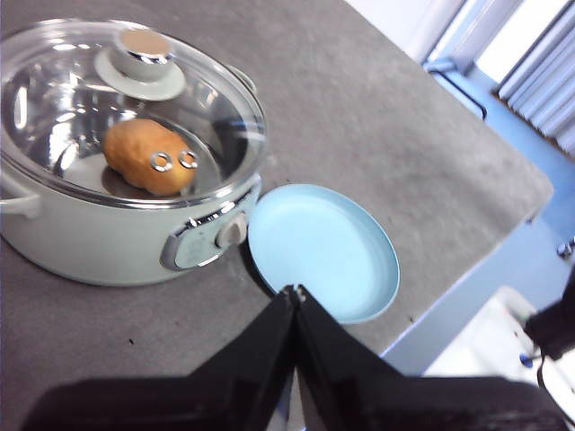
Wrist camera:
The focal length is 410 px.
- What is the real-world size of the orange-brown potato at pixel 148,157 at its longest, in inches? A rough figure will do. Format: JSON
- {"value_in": 4}
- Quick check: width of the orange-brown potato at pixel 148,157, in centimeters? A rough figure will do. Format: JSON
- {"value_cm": 6}
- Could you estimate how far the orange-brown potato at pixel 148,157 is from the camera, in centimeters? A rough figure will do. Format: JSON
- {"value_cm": 37}
